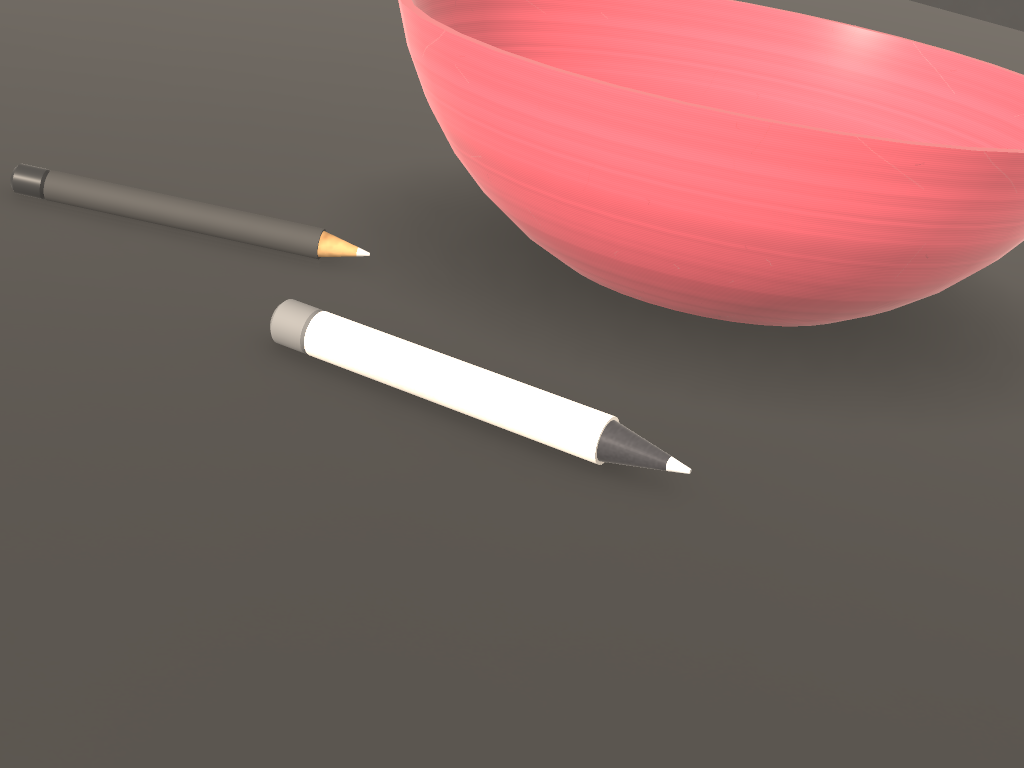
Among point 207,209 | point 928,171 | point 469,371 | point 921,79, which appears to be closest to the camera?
point 469,371

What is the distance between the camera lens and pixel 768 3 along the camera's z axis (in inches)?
39.52

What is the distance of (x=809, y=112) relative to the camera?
0.515 metres

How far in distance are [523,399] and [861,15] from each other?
0.762 meters

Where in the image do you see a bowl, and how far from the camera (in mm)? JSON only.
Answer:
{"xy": [724, 174], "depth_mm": 363}

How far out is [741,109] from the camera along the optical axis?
1.699ft

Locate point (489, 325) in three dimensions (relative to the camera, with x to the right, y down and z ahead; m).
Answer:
(-0.005, -0.013, 0.388)

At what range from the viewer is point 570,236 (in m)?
0.403

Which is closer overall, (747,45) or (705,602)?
(705,602)

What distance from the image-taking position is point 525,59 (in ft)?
1.221

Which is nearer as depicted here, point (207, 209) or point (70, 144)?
point (207, 209)

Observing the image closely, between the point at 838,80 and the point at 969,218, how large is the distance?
0.145 m

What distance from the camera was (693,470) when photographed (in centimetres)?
33.0

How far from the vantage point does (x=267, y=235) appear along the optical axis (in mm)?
408

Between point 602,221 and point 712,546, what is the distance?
0.364ft

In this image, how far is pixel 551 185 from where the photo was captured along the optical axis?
389mm

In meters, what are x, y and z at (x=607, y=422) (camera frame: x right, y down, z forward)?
(0.018, 0.007, 0.320)
